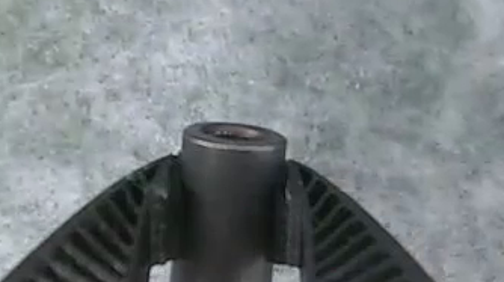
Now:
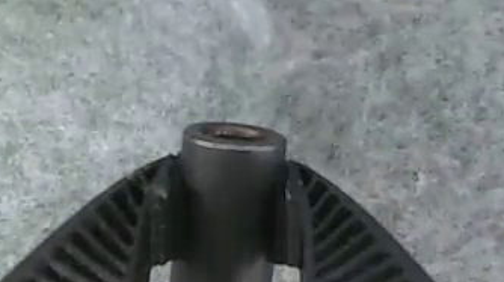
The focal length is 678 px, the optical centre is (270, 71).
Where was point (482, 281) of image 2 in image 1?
out of view
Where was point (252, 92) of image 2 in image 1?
[451, 81]
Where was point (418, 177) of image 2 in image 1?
out of view
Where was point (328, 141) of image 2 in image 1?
out of view
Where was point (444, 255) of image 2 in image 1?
out of view
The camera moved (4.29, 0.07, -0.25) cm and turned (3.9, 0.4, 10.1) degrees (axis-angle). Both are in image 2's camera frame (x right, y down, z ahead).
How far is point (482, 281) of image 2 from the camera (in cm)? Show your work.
Match in image 1: out of view, so can't triangulate
Depth by eye ≈ 15.4 cm
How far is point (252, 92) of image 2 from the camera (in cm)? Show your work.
Match in image 1: (451, 81)
Lens distortion: small
Without the rotation = (451, 81) rotated by (-3.9, -0.4, -10.1) degrees = (449, 95)
Parallax in x = 449 - 252 = 197 px
Pixels from centre = 449 - 270 = 179 px
Depth = (focal length × move right - pixels from centre × move ahead) / parallax = (678 × 4.29 - 179 × (-0.25)) / 197 = (2908.62 - (-44.75)) / 197 = 2953.37 / 197 = 15.0 cm
